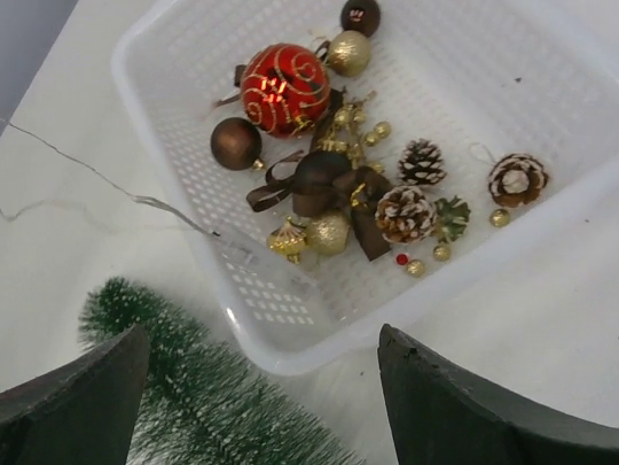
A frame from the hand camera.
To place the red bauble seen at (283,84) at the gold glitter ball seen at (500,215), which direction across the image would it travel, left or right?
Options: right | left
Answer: right
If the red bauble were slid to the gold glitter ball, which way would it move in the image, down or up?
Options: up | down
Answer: down
